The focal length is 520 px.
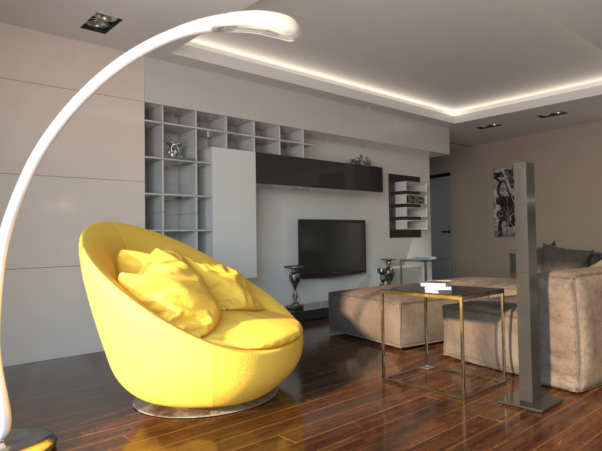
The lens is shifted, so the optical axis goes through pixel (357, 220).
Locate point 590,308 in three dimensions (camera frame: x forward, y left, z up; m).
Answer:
(2.88, -1.30, -0.49)

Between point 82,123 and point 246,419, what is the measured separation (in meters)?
2.89

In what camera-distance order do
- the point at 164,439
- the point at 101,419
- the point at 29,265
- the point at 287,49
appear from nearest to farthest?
the point at 164,439 → the point at 101,419 → the point at 29,265 → the point at 287,49

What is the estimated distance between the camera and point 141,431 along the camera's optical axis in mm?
2402

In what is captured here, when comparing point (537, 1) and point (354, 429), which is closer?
point (354, 429)

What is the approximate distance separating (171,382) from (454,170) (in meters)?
8.03

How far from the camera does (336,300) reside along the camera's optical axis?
185 inches

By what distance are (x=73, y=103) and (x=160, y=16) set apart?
1.89 meters

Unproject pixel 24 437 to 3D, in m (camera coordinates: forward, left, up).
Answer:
(2.19, 1.41, -0.92)

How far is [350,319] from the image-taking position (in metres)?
4.49

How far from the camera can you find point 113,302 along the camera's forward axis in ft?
7.42

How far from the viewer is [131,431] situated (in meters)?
2.41

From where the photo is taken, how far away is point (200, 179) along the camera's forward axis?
509 cm

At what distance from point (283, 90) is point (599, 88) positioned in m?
3.65

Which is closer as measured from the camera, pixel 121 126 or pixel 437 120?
pixel 121 126

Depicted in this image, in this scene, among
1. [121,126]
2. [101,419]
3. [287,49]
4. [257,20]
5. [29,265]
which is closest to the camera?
[257,20]

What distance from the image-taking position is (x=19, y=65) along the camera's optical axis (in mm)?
3838

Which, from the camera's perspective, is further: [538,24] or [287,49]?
[287,49]

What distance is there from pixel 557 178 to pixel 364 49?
435 centimetres

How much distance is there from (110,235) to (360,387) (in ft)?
5.49

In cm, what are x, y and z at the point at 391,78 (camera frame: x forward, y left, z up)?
(590, -38, 161)

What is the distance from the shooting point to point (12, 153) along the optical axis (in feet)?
12.4

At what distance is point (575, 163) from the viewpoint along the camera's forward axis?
303 inches
